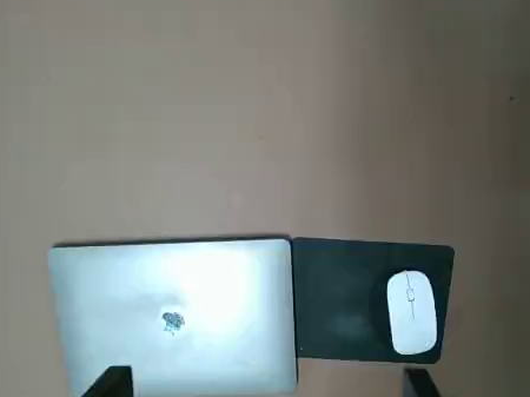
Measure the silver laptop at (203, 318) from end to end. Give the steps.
Real size ~ 30.3 cm
Opposite edges: (59, 325), (292, 315)
Apparent size = sqrt((292 - 59)**2 + (325 - 315)**2) = 233 px
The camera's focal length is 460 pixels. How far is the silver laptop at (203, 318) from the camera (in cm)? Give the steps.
Depth = focal length * real size / apparent size = 460 * 30.3 / 233 = 59.8 cm
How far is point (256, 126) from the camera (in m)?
0.549
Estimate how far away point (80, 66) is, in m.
0.534
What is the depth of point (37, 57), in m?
0.532
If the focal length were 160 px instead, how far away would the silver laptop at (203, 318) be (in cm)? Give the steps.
Depth = focal length * real size / apparent size = 160 * 30.3 / 233 = 20.8 cm
